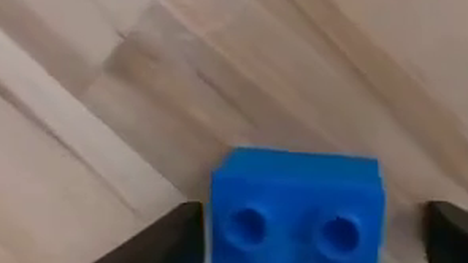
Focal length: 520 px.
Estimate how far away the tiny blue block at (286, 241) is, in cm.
9.5
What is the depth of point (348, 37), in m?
0.103
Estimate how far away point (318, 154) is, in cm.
11.0
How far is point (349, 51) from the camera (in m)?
0.104
